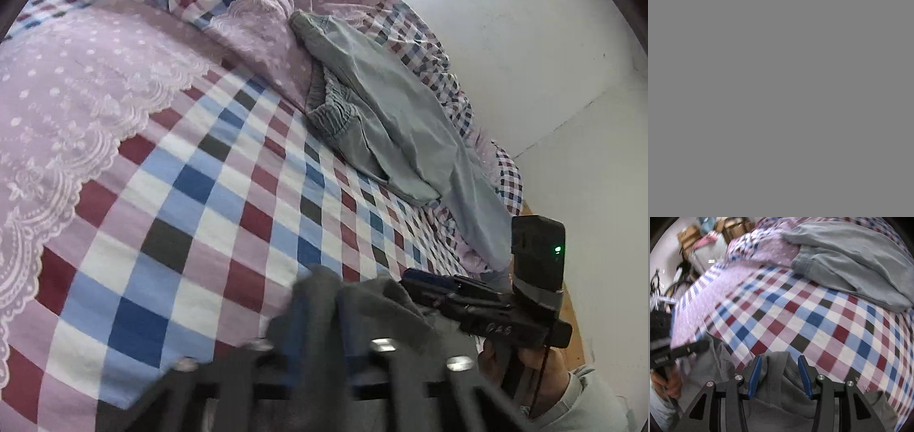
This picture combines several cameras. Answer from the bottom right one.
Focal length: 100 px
> i need the depth for the dark grey shirt near (x=778, y=382)
In metres, please. Just the number.
0.122
> What's the distance from my viewpoint to the spot at (x=822, y=350) in metres? Just the number.
0.138
> How far off is the dark grey shirt near (x=778, y=382) from the spot at (x=822, y=350) in metres? Just the number.
0.076
> Given the spot at (x=782, y=307) and the spot at (x=837, y=371), return the one farther from the camera.
spot at (x=782, y=307)
> The spot at (x=718, y=368) nearer to the lens than the spot at (x=724, y=305)?
Yes.
> Tell me which of the spot at (x=787, y=265) and the spot at (x=742, y=366) sits nearer to the lens.
spot at (x=742, y=366)
> How far is the spot at (x=787, y=265) located from the spot at (x=718, y=368) in metres? Just the number.
0.310
